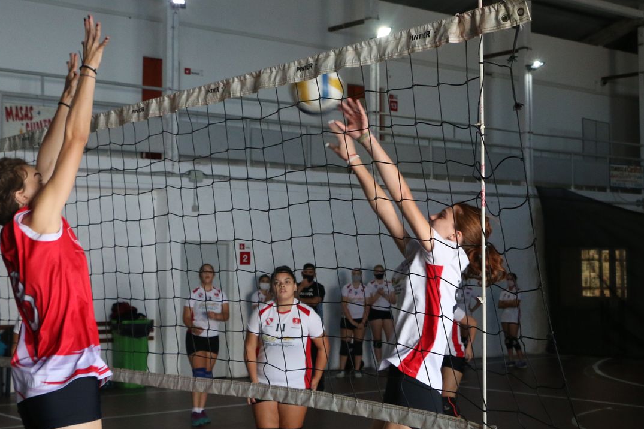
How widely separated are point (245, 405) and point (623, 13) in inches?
500

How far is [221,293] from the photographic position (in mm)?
7958

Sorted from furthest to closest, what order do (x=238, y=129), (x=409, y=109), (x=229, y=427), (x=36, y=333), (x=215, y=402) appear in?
(x=409, y=109) > (x=238, y=129) > (x=215, y=402) > (x=229, y=427) > (x=36, y=333)

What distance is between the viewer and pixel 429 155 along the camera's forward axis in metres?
15.1

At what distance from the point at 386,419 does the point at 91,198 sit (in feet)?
27.1

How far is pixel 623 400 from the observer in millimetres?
9647

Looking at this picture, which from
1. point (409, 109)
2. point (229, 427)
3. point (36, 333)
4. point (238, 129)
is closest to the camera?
point (36, 333)

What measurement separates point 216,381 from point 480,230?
1464 mm

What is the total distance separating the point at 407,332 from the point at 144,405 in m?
7.04

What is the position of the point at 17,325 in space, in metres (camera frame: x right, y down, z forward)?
(-3.87, 1.40, 10.06)

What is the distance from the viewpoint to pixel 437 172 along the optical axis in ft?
47.6

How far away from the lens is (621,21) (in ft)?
60.8

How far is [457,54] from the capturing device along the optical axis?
16.6 m

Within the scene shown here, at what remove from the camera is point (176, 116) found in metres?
9.72

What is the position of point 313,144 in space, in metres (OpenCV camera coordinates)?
(-0.15, -1.21, 13.64)

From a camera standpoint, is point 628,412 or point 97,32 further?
point 628,412

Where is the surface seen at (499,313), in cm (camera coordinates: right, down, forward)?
(313, 174, 1402)

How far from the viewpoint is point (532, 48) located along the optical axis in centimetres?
1709

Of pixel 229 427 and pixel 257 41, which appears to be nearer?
pixel 229 427

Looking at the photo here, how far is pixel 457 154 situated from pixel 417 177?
1897 mm

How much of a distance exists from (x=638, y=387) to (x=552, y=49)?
9.46m

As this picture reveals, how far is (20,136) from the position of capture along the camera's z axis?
16.3 feet

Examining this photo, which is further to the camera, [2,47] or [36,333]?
[2,47]
